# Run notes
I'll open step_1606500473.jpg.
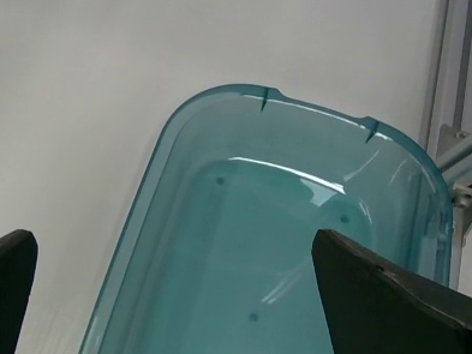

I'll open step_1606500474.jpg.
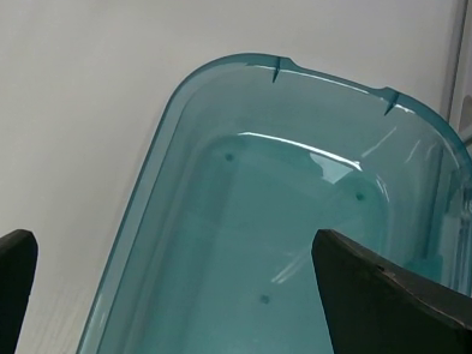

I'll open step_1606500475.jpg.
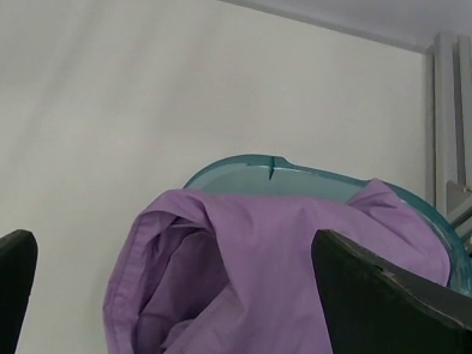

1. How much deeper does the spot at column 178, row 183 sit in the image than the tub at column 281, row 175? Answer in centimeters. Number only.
6.7
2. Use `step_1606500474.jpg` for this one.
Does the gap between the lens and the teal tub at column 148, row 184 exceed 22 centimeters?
yes
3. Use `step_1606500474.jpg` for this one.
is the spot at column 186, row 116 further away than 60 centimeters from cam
no
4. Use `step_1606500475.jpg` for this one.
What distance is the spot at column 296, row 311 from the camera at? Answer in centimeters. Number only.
30.5
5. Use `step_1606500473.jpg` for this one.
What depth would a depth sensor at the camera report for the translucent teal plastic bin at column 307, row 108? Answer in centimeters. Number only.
42.2
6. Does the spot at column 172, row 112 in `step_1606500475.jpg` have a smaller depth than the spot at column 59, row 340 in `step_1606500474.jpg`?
no
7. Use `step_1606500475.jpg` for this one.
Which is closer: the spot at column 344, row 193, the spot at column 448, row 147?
spot at column 344, row 193
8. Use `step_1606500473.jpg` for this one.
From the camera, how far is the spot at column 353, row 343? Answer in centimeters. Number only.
12.0
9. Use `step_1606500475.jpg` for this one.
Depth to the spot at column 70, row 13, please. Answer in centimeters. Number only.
60.8
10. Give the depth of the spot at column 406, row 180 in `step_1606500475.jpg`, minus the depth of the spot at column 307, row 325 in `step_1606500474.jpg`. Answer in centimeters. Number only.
13.5
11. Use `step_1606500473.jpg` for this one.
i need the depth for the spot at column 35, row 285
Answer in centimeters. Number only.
40.5
